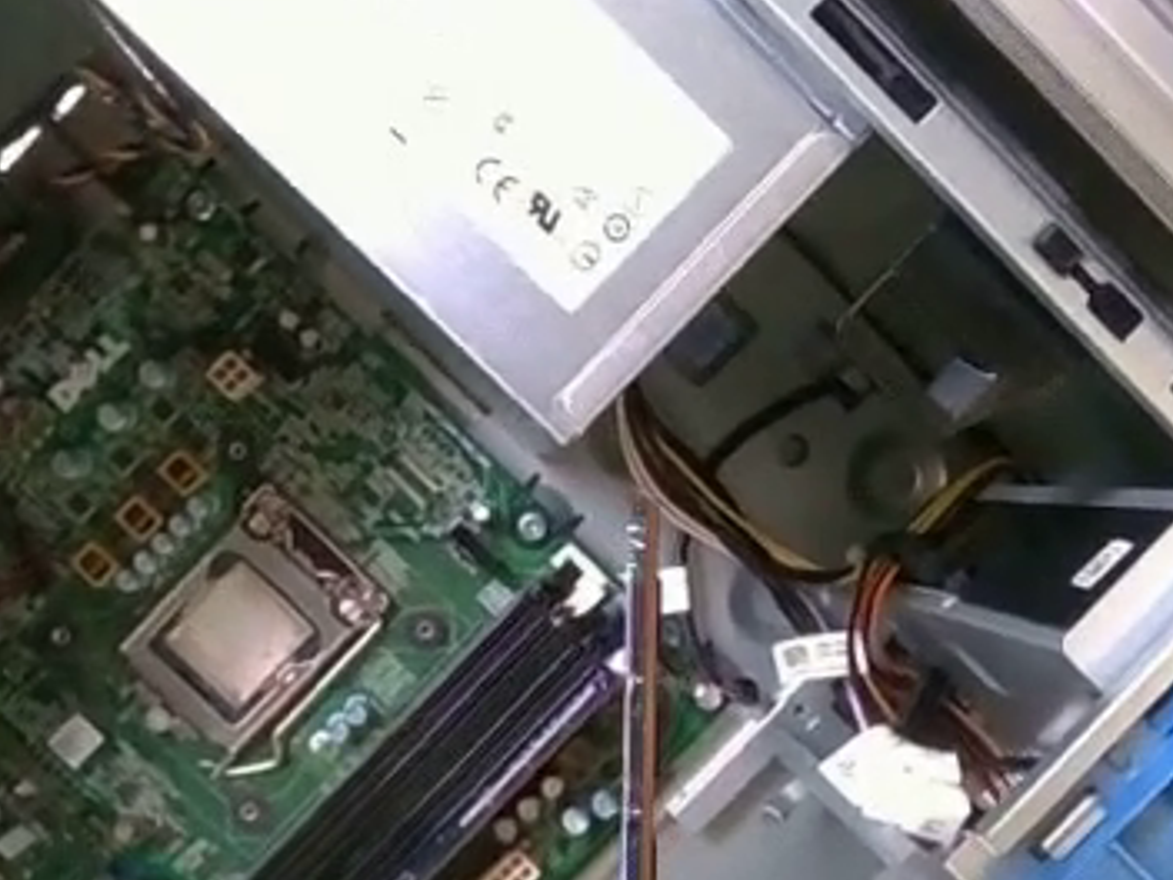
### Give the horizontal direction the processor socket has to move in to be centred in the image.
Right

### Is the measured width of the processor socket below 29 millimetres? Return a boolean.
False

